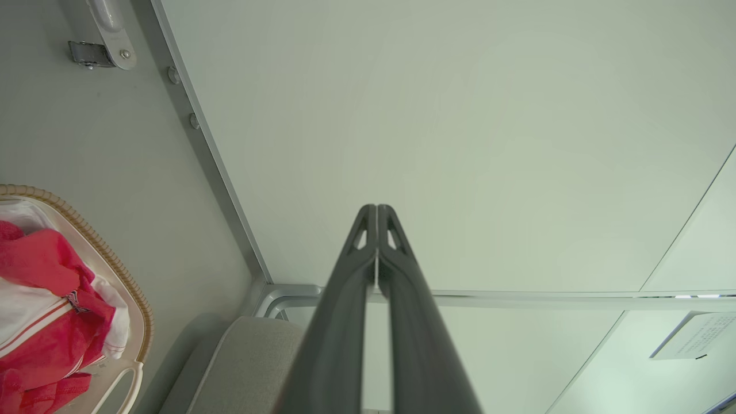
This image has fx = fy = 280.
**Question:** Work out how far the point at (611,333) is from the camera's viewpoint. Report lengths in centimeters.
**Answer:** 84.5

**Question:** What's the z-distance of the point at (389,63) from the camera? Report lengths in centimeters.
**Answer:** 51.6

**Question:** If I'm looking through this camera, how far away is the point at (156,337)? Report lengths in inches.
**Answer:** 22.0

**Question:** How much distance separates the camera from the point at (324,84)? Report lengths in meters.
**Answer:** 0.549

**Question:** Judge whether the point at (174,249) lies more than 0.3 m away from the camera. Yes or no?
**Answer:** yes

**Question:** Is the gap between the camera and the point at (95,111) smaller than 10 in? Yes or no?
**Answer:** no

